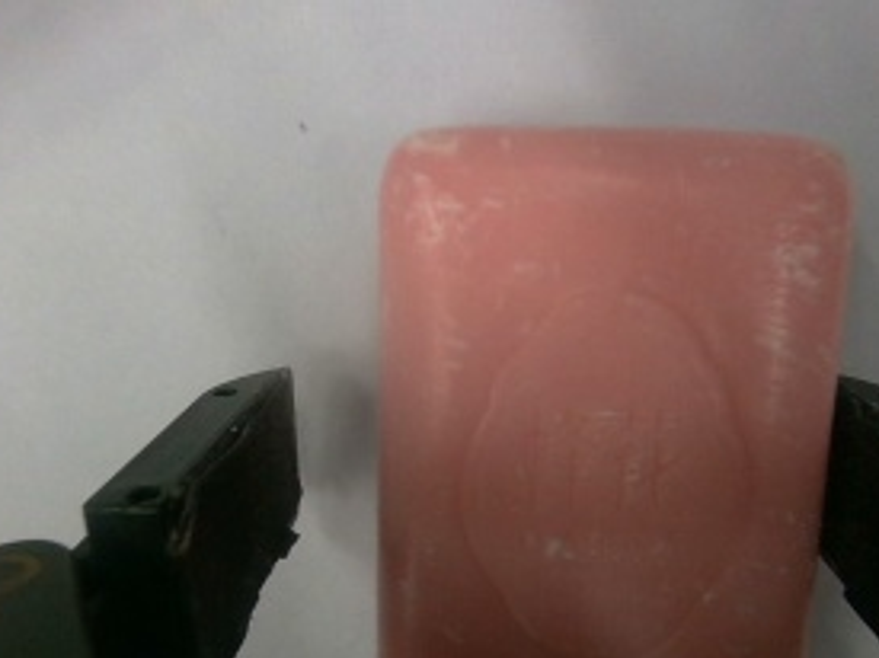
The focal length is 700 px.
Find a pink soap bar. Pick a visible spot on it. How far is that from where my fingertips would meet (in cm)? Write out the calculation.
Where the fingertips would meet: at (530, 423), depth ≈ 11.2 cm
Pink soap bar: at (615, 263), depth ≈ 7.4 cm
Ahead = object depth - fingertip depth = 7.4 - 11.2 = -3.8 cm
Right of the fingertips ≈ 0.6 cm
Down from the fingertips ≈ -1.9 cm
Total distance = √(ahead² + right² + down²) = √((-3.8)² + 0.6² + (-1.9)²) = 4.3 cm
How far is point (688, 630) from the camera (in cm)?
7.9
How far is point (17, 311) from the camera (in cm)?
10.9
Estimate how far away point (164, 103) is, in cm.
10.2
